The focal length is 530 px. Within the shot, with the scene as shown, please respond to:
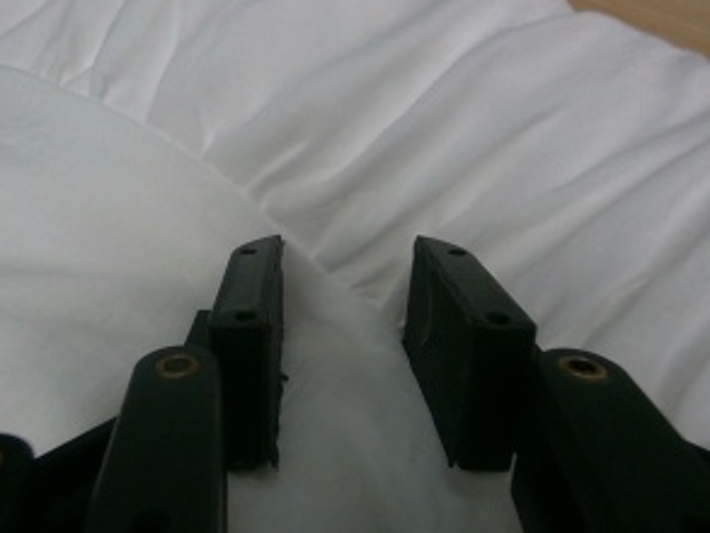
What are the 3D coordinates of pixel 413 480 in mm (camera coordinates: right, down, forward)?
(10, 38, 95)

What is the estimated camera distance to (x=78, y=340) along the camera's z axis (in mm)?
128

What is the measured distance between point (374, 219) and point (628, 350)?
0.247 ft

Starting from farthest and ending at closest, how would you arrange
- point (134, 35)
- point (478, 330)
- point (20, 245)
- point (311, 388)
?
point (134, 35) → point (20, 245) → point (311, 388) → point (478, 330)

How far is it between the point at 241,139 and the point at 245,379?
117 millimetres

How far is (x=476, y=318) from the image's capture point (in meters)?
0.078

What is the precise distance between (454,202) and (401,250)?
0.068 ft

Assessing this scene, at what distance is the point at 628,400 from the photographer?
67mm

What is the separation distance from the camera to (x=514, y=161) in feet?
0.511

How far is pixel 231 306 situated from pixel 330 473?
3.6 cm

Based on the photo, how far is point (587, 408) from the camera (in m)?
0.066

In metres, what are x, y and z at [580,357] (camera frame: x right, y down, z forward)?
(0.030, 0.012, 0.075)

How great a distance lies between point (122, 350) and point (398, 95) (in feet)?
0.377

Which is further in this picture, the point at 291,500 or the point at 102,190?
the point at 102,190

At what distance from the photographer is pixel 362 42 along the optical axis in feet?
0.590

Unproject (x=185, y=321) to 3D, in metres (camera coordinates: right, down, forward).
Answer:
(-0.046, 0.015, 0.138)

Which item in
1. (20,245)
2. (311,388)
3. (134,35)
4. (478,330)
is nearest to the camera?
(478,330)

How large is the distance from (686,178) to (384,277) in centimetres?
7.7

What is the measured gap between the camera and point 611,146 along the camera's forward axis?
154 mm

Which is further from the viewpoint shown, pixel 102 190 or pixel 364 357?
pixel 102 190

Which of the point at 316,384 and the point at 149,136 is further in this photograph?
the point at 149,136

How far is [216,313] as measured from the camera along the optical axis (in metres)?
0.082

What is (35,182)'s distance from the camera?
16.6cm
